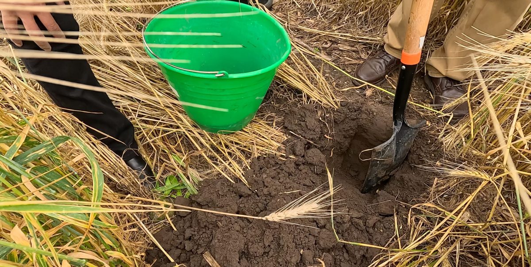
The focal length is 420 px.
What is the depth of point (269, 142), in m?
1.163
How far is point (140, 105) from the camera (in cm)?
121.0
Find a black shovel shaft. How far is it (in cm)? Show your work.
Pixel: (403, 91)
Opposite edges: (395, 124), (409, 65)
Apparent size = √((409 - 395)² + (124 - 65)²) = 61 px
Physical size ≈ 14.8 cm
Distance from the camera = focal length · physical size / apparent size = 420 · 14.8 / 61 = 101.9 cm
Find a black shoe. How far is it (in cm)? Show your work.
Pixel: (142, 171)
Opposite edges: (132, 158), (154, 187)
Apparent size = √((154 - 132)² + (187 - 158)²) = 36 px
Physical size ≈ 9.5 cm
Distance from the camera = focal length · physical size / apparent size = 420 · 9.5 / 36 = 110.8 cm
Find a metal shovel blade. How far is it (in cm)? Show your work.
Pixel: (390, 154)
Opposite edges: (362, 192), (422, 120)
Apparent size = √((422 - 362)² + (192 - 120)²) = 94 px
Physical size ≈ 24.2 cm
Distance from the camera = focal length · physical size / apparent size = 420 · 24.2 / 94 = 108.1 cm
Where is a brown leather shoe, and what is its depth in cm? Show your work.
Pixel: (448, 95)
Opposite edges: (427, 74), (465, 116)
Apparent size = √((465 - 427)² + (116 - 74)²) = 57 px
Physical size ≈ 17.1 cm
Distance from the camera = focal length · physical size / apparent size = 420 · 17.1 / 57 = 126.0 cm
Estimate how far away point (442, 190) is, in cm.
103.0
